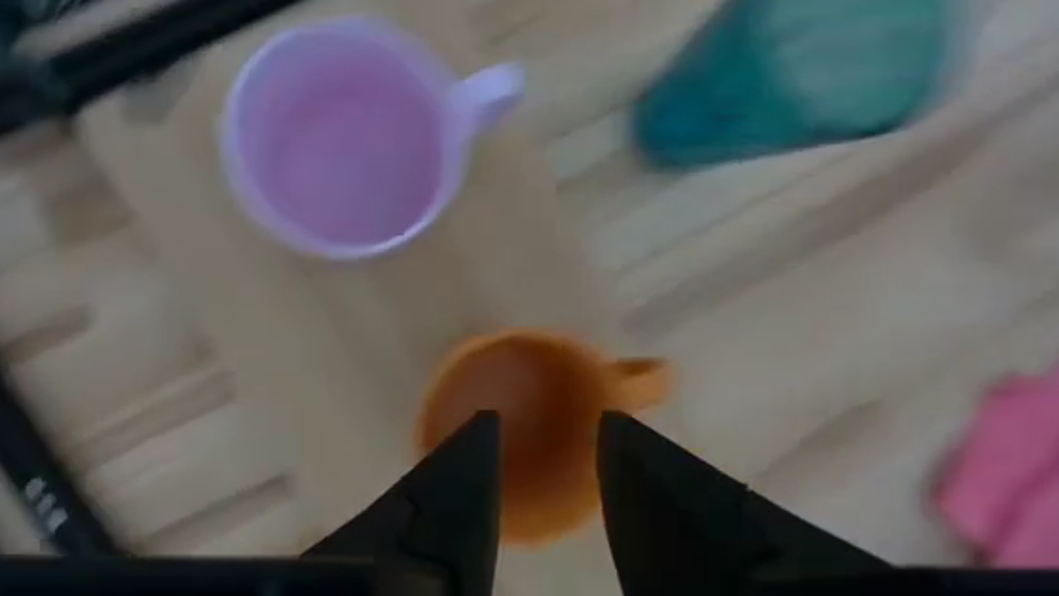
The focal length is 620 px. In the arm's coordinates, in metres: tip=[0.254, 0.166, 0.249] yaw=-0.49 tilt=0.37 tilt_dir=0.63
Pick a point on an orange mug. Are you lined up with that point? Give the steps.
Orange mug: pixel (522, 372)
Where the gripper would land: (467, 379)
Offset right in the image ≈ 0.025 m
Offset up in the image ≈ 0.001 m
Image right, in the arm's axes = (cos(yaw), sin(yaw)) = (cos(-0.49), sin(-0.49)) = (0.882, -0.471)
Image up, in the arm's axes = (-sin(yaw), cos(yaw)) = (0.471, 0.882)
Move = offset right × image right + offset up × image up = 0.025 × (0.882, -0.471) + 0.001 × (0.471, 0.882) = (0.023, -0.011) m
Target = tip + move = (0.254, 0.166) + (0.023, -0.011) = (0.277, 0.155) m
Length of the move = √(0.023² + (-0.011)²) = 0.025 m
Lined up (within 0.02 m)? 0.025 ≥ 0.02, so no
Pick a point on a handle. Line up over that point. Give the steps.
Handle: pixel (484, 95)
Where the gripper would land: (467, 379)
Offset right in the image ≈ 0.007 m
Offset up in the image ≈ 0.114 m
Image right, in the arm's axes = (cos(yaw), sin(yaw)) = (cos(-0.49), sin(-0.49)) = (0.882, -0.471)
Image up, in the arm's axes = (-sin(yaw), cos(yaw)) = (0.471, 0.882)
Move = offset right × image right + offset up × image up = 0.007 × (0.882, -0.471) + 0.114 × (0.471, 0.882) = (0.060, 0.097) m
Target = tip + move = (0.254, 0.166) + (0.060, 0.097) = (0.314, 0.263) m
Length of the move = √(0.060² + 0.097²) = 0.114 m
Lined up to begin with (within 0.02 m)? 0.114 ≥ 0.02, so no
